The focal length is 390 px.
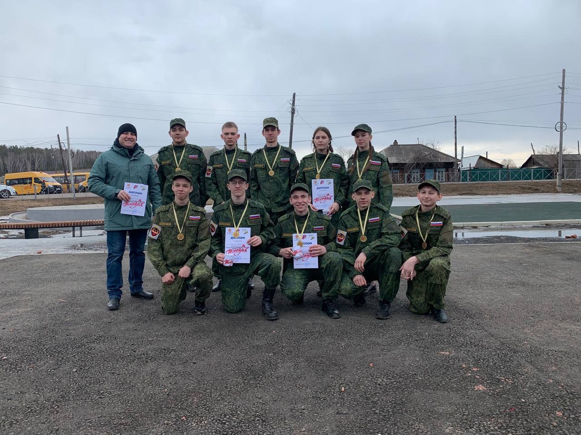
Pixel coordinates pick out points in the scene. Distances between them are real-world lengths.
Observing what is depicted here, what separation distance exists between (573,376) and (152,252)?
411 centimetres

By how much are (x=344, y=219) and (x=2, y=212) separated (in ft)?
76.2

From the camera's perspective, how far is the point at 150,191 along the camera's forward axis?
207 inches

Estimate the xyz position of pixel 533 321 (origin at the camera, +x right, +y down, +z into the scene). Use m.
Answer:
(2.51, 1.08, 4.06)

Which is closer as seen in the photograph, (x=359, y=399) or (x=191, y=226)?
(x=359, y=399)

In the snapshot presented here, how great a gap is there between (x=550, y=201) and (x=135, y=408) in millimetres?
24865

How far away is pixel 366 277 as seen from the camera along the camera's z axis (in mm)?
4695

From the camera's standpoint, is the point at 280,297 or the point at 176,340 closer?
the point at 176,340

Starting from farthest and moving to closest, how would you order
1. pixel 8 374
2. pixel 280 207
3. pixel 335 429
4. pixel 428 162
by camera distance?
pixel 428 162
pixel 280 207
pixel 8 374
pixel 335 429

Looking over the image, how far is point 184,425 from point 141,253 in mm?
3231

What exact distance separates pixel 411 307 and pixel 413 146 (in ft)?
193

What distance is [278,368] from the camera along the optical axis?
3104 millimetres

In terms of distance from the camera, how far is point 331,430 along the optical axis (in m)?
2.31

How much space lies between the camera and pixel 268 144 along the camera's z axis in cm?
529

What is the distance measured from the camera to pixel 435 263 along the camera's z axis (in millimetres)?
4203

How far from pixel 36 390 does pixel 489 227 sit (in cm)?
1204

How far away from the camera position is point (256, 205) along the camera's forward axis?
4.69 metres

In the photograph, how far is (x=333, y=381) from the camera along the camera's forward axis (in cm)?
289

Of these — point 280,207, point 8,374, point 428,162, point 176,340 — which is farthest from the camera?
point 428,162

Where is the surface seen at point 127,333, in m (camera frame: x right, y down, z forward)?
(-1.63, 1.16, 3.93)

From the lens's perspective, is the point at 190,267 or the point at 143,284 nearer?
the point at 190,267

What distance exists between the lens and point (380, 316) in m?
4.25

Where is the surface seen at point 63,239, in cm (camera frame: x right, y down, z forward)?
(-654, 63, 1131)
